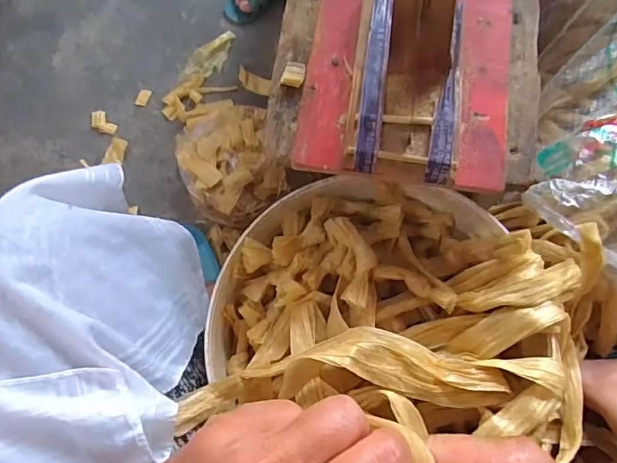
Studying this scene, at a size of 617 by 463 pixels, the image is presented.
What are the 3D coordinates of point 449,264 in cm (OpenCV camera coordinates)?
(13.7, 3.1, 45.8)

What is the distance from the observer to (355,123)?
0.365m

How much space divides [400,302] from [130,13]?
0.855 m

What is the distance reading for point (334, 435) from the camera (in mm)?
182

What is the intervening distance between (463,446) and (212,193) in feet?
2.036

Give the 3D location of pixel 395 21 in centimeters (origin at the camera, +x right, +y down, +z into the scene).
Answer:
(6.2, -14.9, 33.4)

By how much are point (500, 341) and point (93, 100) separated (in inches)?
32.80

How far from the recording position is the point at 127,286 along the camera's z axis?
1.322 ft

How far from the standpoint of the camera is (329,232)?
0.443 meters

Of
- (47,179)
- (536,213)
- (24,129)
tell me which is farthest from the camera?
(24,129)

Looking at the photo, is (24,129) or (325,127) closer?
(325,127)

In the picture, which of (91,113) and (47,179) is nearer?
(47,179)

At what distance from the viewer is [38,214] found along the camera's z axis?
0.379 m

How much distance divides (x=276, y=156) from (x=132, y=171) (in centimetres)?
56.0

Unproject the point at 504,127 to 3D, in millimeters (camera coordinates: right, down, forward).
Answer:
(159, -85, 379)

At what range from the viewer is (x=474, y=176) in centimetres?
37.0

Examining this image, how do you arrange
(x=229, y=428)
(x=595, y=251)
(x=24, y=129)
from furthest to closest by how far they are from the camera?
(x=24, y=129) > (x=595, y=251) > (x=229, y=428)

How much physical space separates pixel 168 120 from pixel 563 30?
0.693m

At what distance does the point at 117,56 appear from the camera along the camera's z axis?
947 millimetres

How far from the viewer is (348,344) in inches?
14.51

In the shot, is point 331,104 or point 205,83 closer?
point 331,104

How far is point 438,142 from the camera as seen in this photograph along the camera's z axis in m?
0.353

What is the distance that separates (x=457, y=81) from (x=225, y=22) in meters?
0.705
